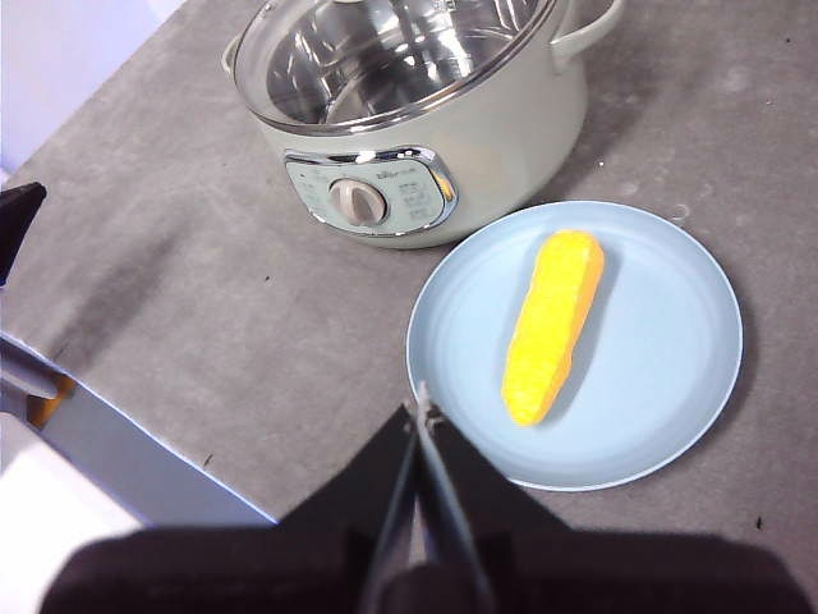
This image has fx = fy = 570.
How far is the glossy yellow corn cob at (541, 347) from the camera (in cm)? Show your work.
Physical span ≈ 12.8 cm
Edge pixels: (517, 422), (580, 231)
Span in pixels = √((580 − 517)² + (422 − 231)²) = 201 px
Depth = focal length × physical span / span in pixels = 570 × 12.8 / 201 = 36.3 cm
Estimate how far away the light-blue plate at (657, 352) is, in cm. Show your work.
Physical span ≈ 19.6 cm
Edge pixels: (467, 239), (694, 441)
Span in pixels = √((694 − 467)² + (441 − 239)²) = 304 px
Depth = focal length × physical span / span in pixels = 570 × 19.6 / 304 = 36.8 cm
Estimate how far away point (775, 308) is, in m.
0.34
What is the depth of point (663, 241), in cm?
37.3
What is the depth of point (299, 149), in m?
0.37
